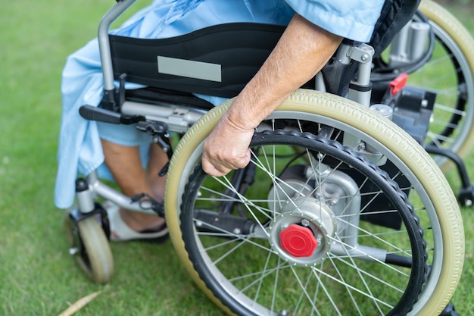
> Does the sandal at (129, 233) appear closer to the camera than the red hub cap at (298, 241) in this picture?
no
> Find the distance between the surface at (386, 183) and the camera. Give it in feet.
Roughly 4.6 feet from the viewpoint.
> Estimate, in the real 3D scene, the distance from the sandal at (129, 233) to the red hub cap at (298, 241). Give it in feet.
Estimated: 1.8 feet.
